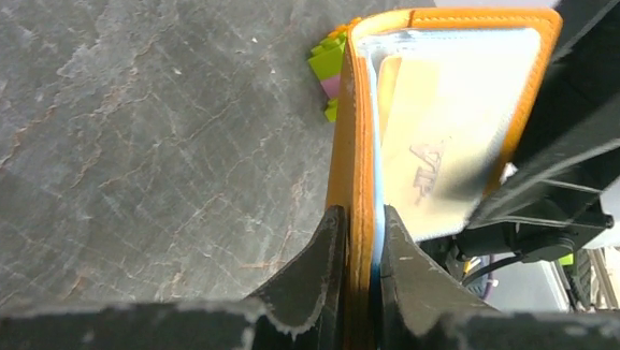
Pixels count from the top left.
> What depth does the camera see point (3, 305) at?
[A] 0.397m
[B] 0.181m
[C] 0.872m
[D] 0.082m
B
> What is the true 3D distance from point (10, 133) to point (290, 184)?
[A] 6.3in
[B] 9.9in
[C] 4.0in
A
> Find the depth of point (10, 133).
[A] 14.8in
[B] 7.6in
B
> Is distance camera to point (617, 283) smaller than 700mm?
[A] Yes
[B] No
B
